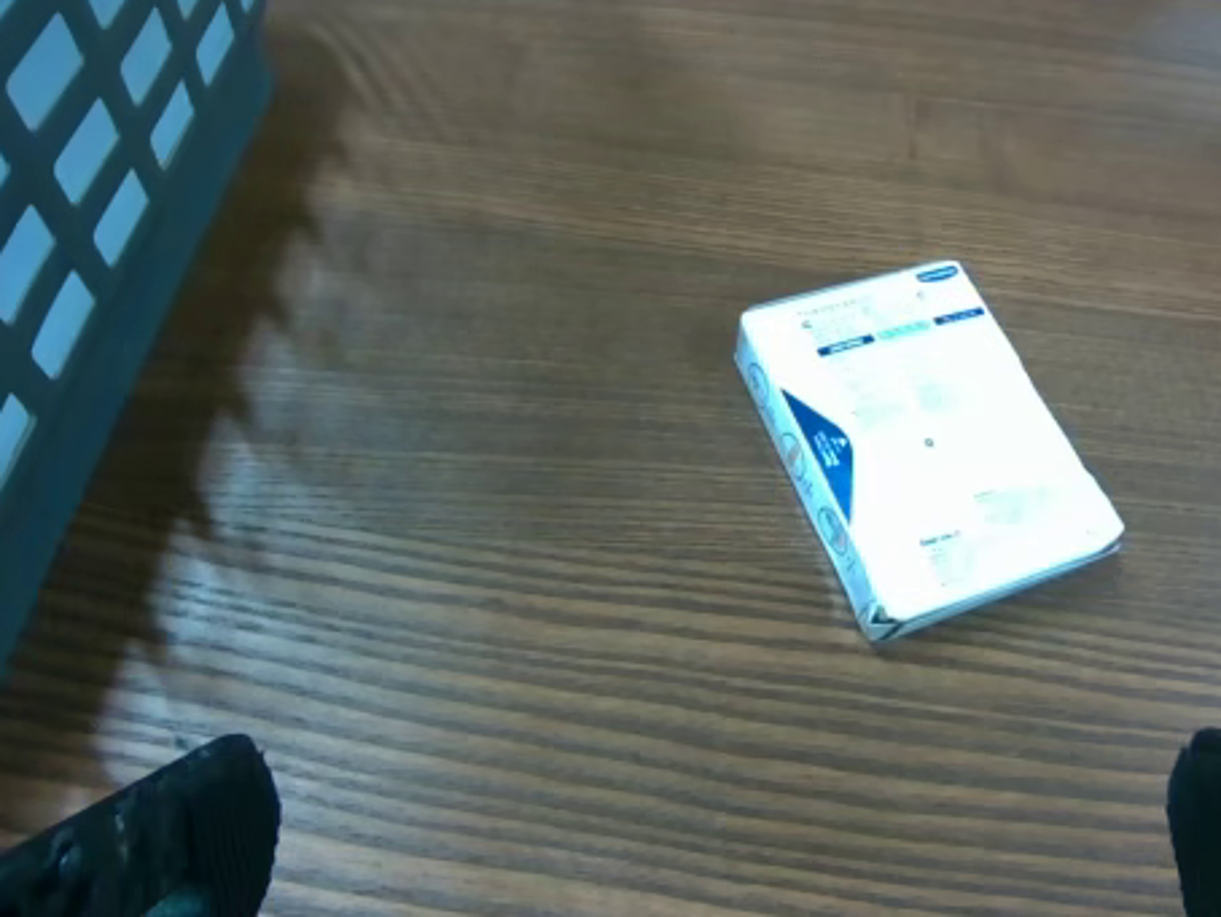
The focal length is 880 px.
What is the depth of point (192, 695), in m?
0.227
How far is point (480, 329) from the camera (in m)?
0.290
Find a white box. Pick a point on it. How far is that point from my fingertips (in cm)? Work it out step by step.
Where the fingertips would meet: at (721, 782), depth ≈ 9.5 cm
White box: at (956, 501), depth ≈ 24.9 cm
Forward = object depth - fingertip depth = 24.9 - 9.5 = 15.4 cm
Right of the fingertips ≈ 6.5 cm
Down from the fingertips ≈ -2.6 cm
Total distance = √(forward² + right² + down²) = √(15.4² + 6.5² + (-2.6)²) = 16.9 cm
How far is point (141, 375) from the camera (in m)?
0.269
